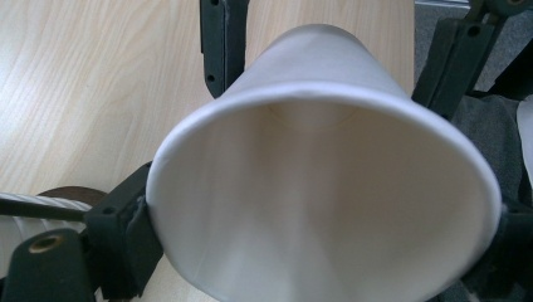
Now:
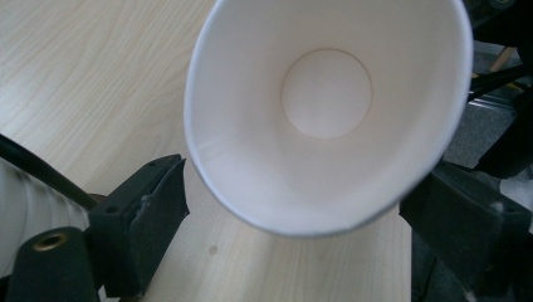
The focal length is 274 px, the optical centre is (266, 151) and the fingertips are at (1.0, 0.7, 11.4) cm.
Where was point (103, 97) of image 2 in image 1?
[61, 75]
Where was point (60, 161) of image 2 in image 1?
[32, 155]
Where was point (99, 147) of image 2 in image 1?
[69, 134]
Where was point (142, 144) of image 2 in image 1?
[113, 123]
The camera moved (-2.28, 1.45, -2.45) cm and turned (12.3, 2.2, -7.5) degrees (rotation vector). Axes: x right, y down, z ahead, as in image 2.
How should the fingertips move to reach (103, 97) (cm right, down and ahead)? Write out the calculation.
In image 1: (61, 75)
Lens distortion: small
Corrected for the turn = (61, 75) rotated by (-12.3, -2.2, 7.5) degrees = (62, 108)
Parallax in x = 62 - 103 = -41 px
Pixels from centre = 62 - 266 = -204 px
Depth = (focal length * move right - pixels from centre * move ahead) / parallax = (274 * (-2.28) - (-204) * (-2.45)) / (-41) = (-624.72 - 499.8) / (-41) = -1124.52 / (-41) = 27.4 cm
Right of the camera ~ -16.5 cm
Down from the camera ~ -5.4 cm
Offset = (right, down, depth) - fingertips = (-16.5, -5.4, 27.4) - (1.0, 0.7, 11.4) = (-17.5, -6.1, 16.0) cm
Between the fingers? no
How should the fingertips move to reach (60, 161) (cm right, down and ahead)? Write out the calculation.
In image 1: (32, 155)
Lens distortion: small
Corrected for the turn = (32, 155) rotated by (-12.3, -2.2, 7.5) degrees = (7, 183)
Parallax in x = 7 - 60 = -53 px
Pixels from centre = 7 - 266 = -259 px
Depth = (focal length * move right - pixels from centre * move ahead) / parallax = (274 * (-2.28) - (-259) * (-2.45)) / (-53) = (-624.72 - 634.55) / (-53) = -1259.27 / (-53) = 23.8 cm
Right of the camera ~ -18.1 cm
Down from the camera ~ 0.9 cm
Offset = (right, down, depth) - fingertips = (-18.1, 0.9, 23.8) - (1.0, 0.7, 11.4) = (-19.1, 0.2, 12.4) cm
Between the fingers? no
